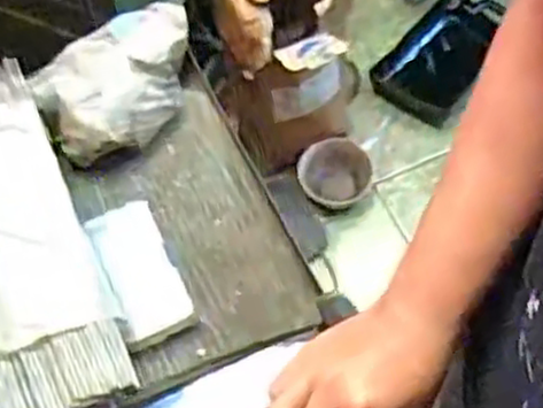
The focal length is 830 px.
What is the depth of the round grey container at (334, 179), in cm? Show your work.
Edge pixels: (336, 135), (336, 213)
True span ~ 15.5 cm
Apparent span = 213 - 135 = 78 px
Depth = focal length * true span / apparent span = 830 * 15.5 / 78 = 164.9 cm
